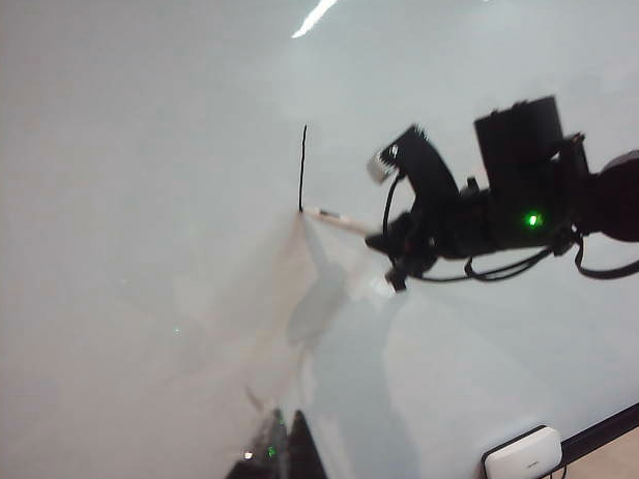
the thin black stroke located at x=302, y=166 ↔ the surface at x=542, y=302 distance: 0.419 m
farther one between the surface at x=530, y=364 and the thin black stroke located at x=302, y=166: the surface at x=530, y=364
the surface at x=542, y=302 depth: 0.698 m
